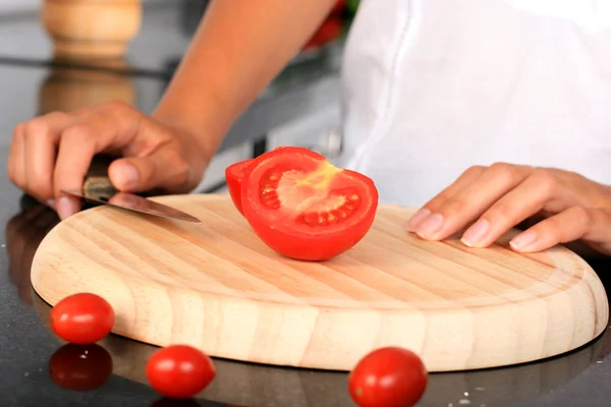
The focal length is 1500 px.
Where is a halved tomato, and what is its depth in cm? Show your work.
Pixel: (307, 204)
Edge pixels: (242, 184), (372, 223)
Size in pixels = sqrt((372 - 242)^2 + (223 - 184)^2) = 136 px
True size ≈ 7.0 cm
Depth = focal length * true size / size in pixels = 1500 * 7.0 / 136 = 77.2 cm
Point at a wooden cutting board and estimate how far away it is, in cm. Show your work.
Pixel: (321, 296)
Edge pixels: (36, 264), (606, 316)
Size in pixels = sqrt((606 - 36)^2 + (316 - 264)^2) = 572 px
True size ≈ 28.4 cm
Depth = focal length * true size / size in pixels = 1500 * 28.4 / 572 = 74.5 cm
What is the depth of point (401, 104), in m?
1.067
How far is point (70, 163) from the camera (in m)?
0.916
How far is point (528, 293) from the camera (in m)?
0.753
